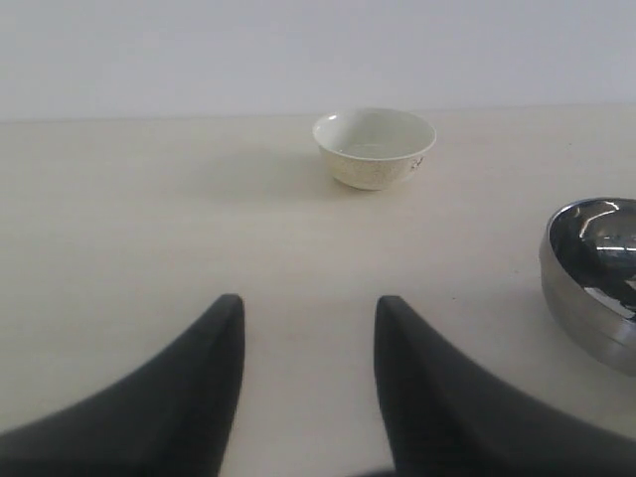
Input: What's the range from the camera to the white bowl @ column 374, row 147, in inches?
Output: approx. 22.2 in
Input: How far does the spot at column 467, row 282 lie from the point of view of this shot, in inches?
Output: approx. 15.4 in
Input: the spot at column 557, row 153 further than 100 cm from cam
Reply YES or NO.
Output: NO
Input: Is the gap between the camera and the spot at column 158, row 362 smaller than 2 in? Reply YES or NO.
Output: NO
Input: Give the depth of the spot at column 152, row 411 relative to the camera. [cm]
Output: approx. 6.5 cm
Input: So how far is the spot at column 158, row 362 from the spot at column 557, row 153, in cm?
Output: approx. 58.6 cm
